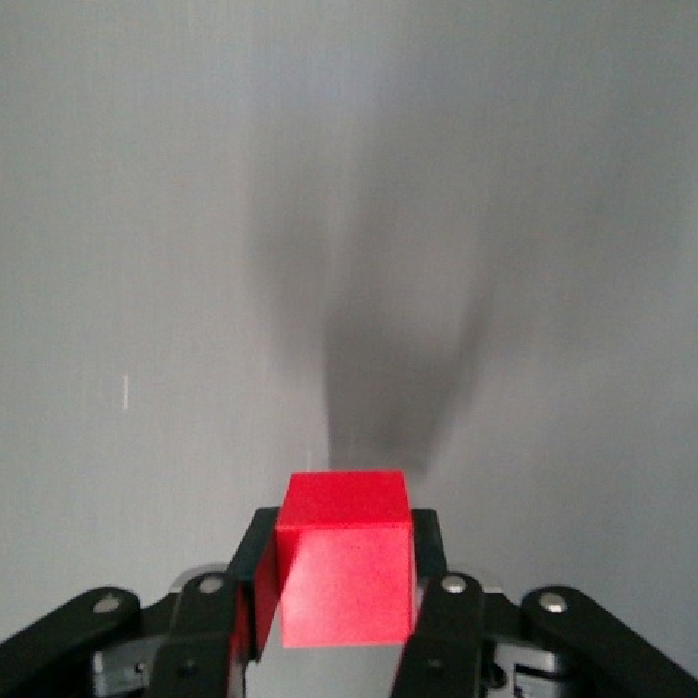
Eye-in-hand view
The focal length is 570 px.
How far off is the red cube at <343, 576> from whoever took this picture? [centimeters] Around 13.8 centimeters
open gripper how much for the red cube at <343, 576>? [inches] Around 1.3 inches
